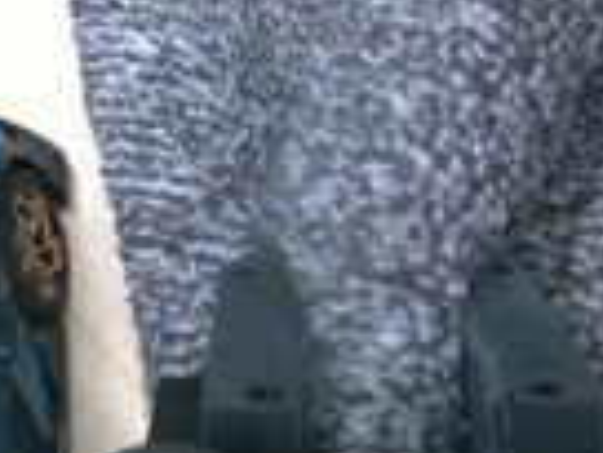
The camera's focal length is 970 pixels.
Seen from the camera, of the grey knitted cloth at (543, 73) and the spot at pixel (24, 37) the further one is the spot at pixel (24, 37).
The z-distance from the camera to the spot at pixel (166, 113) is 105 mm.
From the lens, the spot at pixel (312, 131) is about 85 mm away.
The spot at pixel (485, 166) is at a depth of 78 mm.
